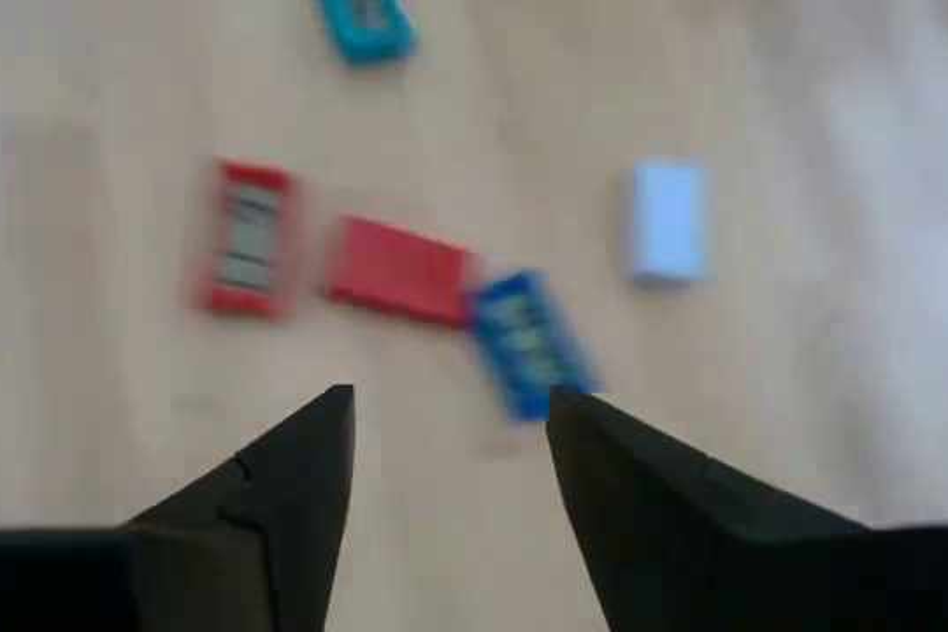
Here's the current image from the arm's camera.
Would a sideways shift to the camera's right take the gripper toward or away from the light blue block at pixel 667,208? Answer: toward
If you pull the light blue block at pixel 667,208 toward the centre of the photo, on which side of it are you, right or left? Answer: left
